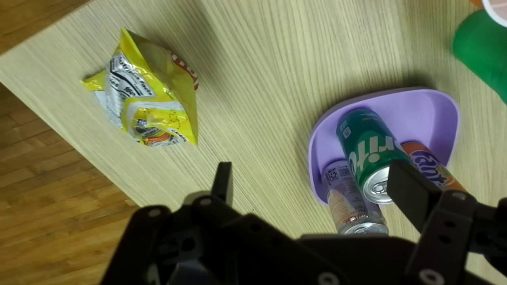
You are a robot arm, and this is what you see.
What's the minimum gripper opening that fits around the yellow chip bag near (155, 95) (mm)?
Roughly 97 mm.
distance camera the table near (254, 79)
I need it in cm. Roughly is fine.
That's 33 cm.
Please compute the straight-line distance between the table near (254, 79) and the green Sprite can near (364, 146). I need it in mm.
Estimated: 140 mm.
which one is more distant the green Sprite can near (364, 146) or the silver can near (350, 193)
The silver can is farther.
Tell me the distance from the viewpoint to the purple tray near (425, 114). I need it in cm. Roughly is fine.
It's roughly 36 cm from the lens.
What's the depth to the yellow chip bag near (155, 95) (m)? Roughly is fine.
0.25 m.
